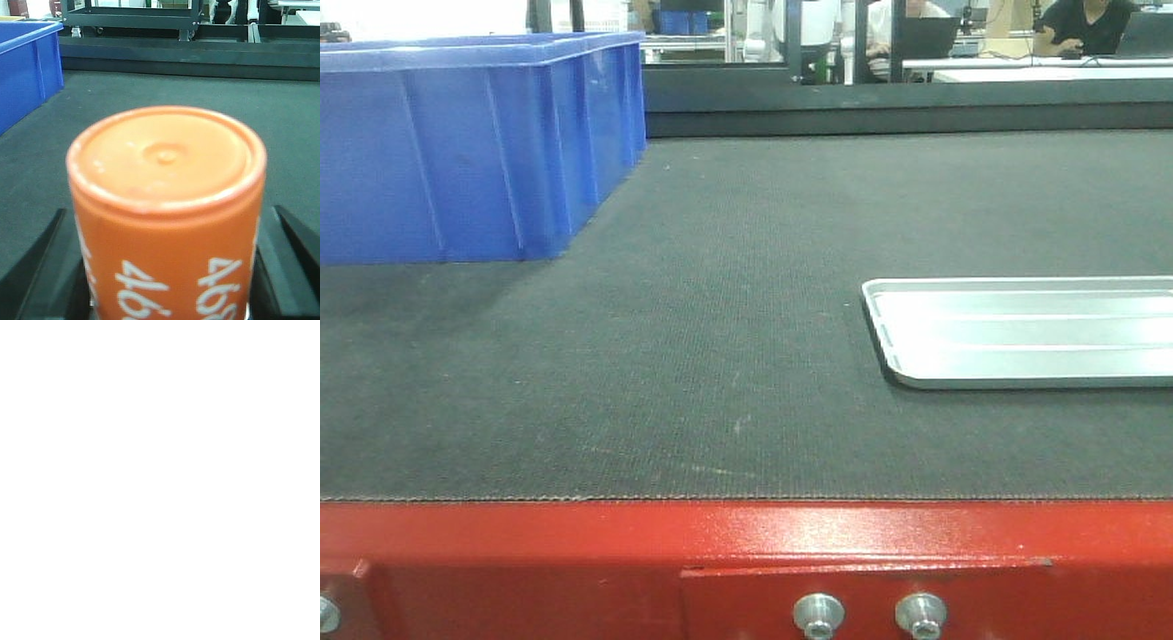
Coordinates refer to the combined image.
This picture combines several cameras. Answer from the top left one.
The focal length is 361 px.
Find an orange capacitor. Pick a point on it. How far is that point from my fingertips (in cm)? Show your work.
Where the fingertips would meet: at (165, 222), depth: about 12.0 cm
Orange capacitor: at (166, 189), depth: about 7.2 cm
Forward = object depth - fingertip depth = 7.2 - 12.0 = -4.8 cm
Right of the fingertips: about 0.0 cm
Down from the fingertips: about -1.9 cm
Distance = sqrt(forward^2 + right^2 + down^2) = sqrt((-4.8)^2 + 0.0^2 + (-1.9)^2) = 5.2 cm
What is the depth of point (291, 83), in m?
0.993
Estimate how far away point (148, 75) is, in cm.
108.1
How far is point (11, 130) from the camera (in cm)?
75.2
